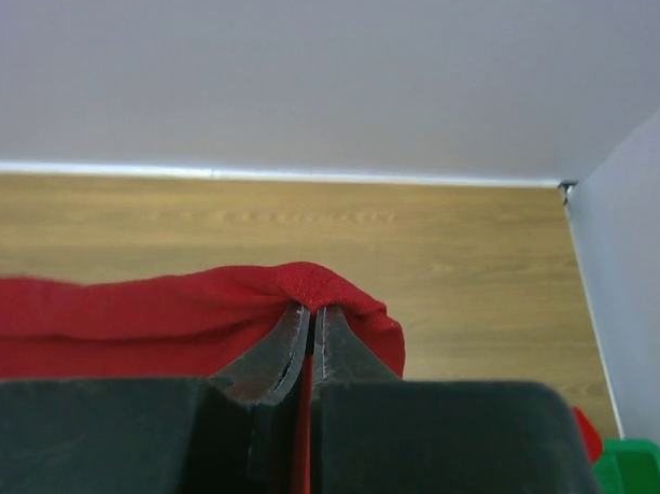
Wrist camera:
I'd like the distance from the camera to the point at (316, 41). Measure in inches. 16.5 inches.
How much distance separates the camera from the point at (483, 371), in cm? 52.1 centimeters.
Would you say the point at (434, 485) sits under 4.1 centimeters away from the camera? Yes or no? Yes.
